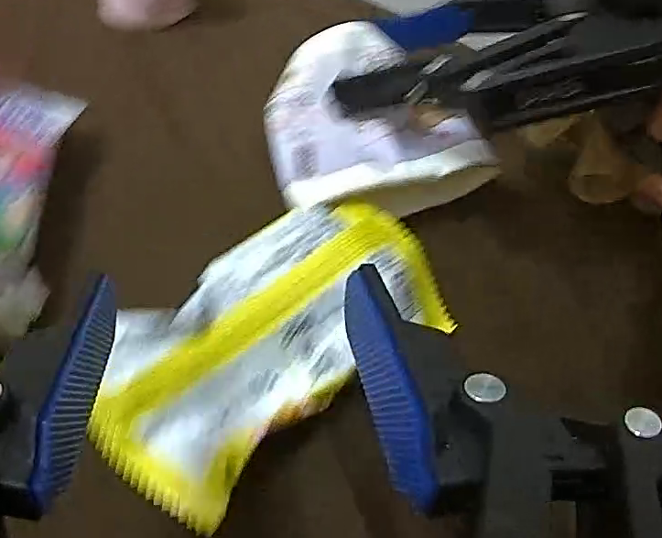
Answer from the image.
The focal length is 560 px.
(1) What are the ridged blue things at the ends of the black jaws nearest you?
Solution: Your gripper's finger pads
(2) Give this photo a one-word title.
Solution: Wrappers
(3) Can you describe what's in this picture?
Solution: Your open gripper is over a crumpled yellow and silver wrapper on a dark brown surface, with a white cup-like container lying on its side and another black gripper behind it.
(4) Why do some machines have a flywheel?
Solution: A flywheel stores rotational energy, which helps keep the machine's speed steady.
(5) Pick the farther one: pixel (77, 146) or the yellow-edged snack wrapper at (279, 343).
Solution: Pixel (77, 146)
